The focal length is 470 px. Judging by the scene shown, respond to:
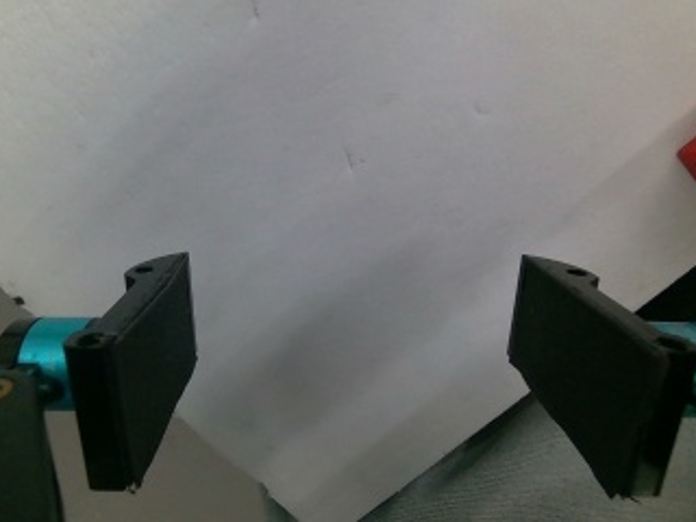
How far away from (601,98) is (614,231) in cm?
3.6

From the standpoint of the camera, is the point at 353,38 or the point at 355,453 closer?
the point at 353,38

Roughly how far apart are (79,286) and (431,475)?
0.128m

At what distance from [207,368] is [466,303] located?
0.080 m

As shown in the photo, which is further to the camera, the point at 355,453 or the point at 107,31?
the point at 355,453

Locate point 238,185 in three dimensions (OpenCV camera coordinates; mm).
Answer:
(-31, -21, 132)

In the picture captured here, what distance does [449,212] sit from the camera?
0.135m

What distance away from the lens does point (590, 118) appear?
13.2cm

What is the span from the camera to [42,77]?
0.407ft

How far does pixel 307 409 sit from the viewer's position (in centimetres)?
14.5

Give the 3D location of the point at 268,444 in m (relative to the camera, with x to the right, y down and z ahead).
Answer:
(-0.025, 0.058, 0.147)

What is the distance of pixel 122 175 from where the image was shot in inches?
5.12

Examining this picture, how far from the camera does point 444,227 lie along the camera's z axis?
0.136m

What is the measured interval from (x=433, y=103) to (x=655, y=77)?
2.27 inches

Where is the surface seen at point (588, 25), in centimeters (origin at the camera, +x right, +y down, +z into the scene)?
(6.2, -6.1, 12.7)

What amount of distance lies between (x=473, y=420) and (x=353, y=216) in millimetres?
73

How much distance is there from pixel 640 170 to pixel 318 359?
10.4 centimetres

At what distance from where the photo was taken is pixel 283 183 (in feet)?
0.433

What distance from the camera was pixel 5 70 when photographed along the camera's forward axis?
0.123 m

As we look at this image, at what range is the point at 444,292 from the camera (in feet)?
0.458
